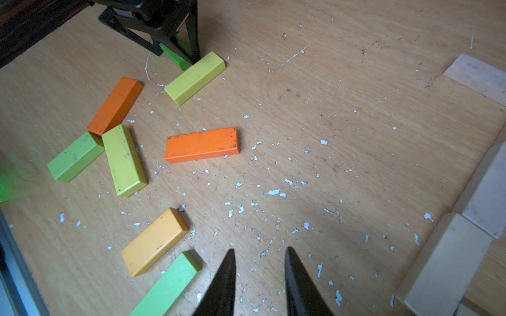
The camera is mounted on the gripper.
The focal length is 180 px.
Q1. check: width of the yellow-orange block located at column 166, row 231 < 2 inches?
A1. yes

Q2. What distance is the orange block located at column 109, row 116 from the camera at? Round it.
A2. 24 centimeters

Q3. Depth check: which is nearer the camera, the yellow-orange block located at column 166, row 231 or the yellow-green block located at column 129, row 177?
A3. the yellow-orange block

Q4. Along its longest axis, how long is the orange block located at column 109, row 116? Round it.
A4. 9 centimeters

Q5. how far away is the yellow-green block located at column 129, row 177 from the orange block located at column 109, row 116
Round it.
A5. 10 centimeters

